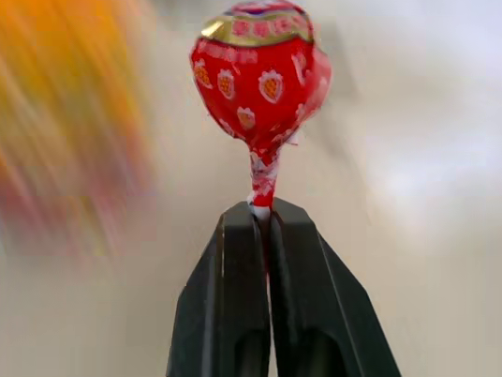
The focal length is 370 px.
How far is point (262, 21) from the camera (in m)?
0.078
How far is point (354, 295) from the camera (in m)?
0.064
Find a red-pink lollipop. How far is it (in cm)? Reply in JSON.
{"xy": [259, 68], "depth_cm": 7.4}
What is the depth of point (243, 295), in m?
0.062
